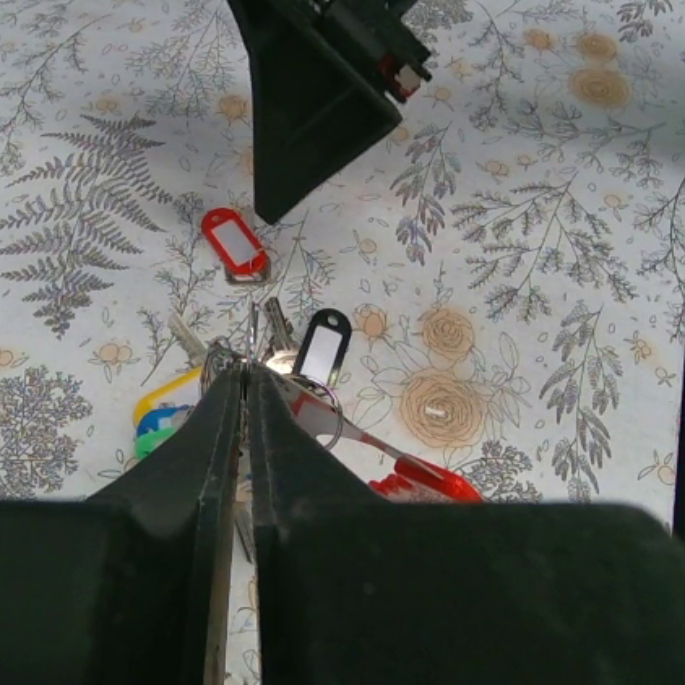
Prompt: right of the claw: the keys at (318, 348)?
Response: yes

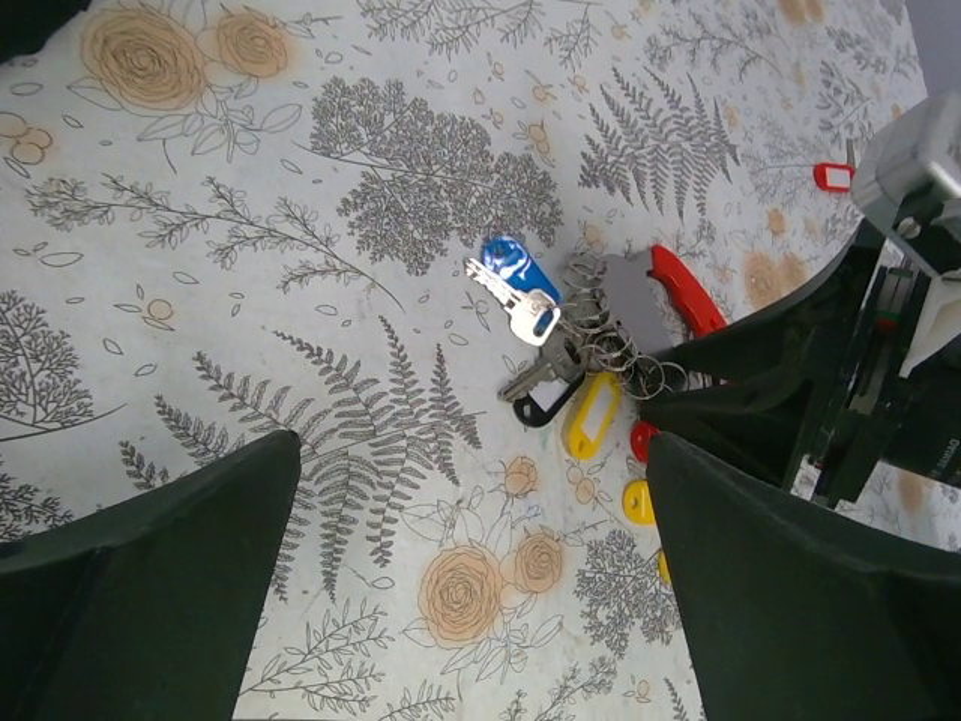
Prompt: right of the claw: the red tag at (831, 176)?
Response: yes

